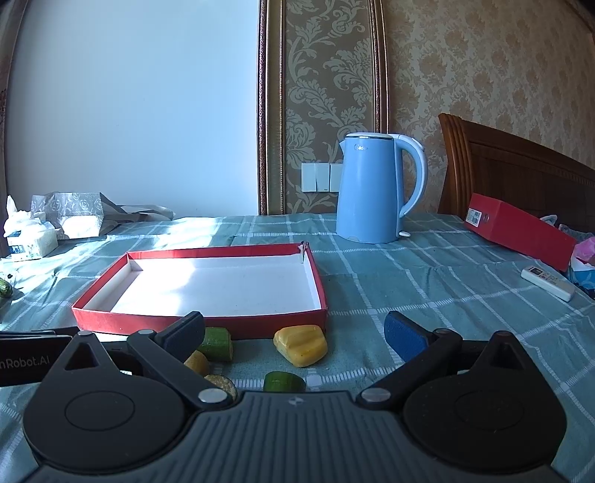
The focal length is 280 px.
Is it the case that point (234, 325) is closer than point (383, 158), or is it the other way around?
point (234, 325)

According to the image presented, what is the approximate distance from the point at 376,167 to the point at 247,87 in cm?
50.2

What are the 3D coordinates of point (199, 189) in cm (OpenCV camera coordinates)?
(-30.9, -19.0, 85.4)

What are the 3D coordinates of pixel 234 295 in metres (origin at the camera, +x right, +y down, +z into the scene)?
(-0.083, 0.065, 0.368)

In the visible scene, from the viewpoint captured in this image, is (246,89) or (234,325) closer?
(234,325)

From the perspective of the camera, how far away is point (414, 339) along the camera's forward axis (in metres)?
0.101

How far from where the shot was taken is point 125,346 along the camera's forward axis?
0.249ft

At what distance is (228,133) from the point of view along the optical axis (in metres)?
0.796

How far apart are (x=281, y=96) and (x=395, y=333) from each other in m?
0.785

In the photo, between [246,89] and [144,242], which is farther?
[246,89]

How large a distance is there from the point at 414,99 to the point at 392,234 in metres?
0.591

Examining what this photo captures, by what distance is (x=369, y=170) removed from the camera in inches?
21.20

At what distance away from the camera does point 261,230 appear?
64.2 centimetres

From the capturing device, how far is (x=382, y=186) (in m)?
0.540

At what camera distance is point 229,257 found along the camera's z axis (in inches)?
17.51

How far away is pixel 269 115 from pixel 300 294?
591 mm

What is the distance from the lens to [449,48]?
2.451ft

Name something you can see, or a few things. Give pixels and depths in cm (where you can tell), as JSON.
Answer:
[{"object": "red box", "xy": [521, 230], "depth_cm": 47.8}, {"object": "blue kettle", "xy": [376, 190], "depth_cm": 54.4}, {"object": "white remote", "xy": [549, 282]}, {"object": "shallow red tray", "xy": [226, 288], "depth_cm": 38.7}]
